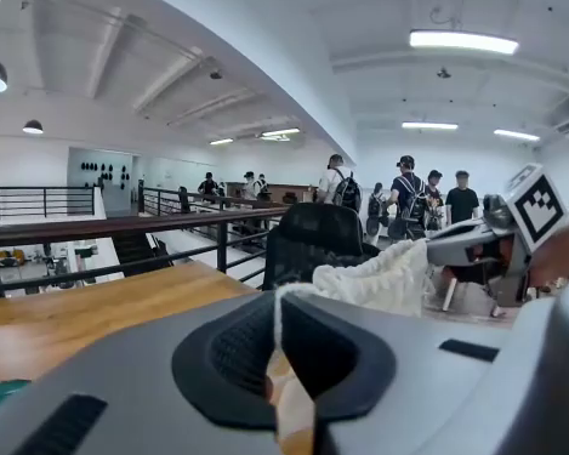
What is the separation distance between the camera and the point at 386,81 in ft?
8.680

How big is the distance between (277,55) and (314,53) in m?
1.122

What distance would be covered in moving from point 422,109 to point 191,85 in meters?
5.583

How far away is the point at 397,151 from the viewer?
4.396m

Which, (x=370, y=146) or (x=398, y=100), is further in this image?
(x=370, y=146)

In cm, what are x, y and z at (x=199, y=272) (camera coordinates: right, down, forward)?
(-40.7, 22.5, 83.2)

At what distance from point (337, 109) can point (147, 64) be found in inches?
159.79

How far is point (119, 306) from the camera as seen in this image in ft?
1.528

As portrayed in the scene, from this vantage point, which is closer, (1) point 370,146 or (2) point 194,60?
(2) point 194,60

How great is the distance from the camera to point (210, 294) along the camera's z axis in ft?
2.224

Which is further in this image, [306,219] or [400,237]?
[400,237]

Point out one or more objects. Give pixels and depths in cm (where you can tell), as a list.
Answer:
- table (73, 314)
- bag (376, 272)
- chair (308, 239): 75.3 cm
- thin white drawstring (279, 314)

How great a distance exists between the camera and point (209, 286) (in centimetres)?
72.6

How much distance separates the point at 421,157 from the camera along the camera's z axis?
4068 mm

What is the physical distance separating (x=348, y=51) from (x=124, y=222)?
12.075ft

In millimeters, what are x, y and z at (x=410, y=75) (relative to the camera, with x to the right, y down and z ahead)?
(2386, -2695, 2290)

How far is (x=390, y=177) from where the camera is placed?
182.94 inches

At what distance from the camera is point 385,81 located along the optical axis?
2.660 m
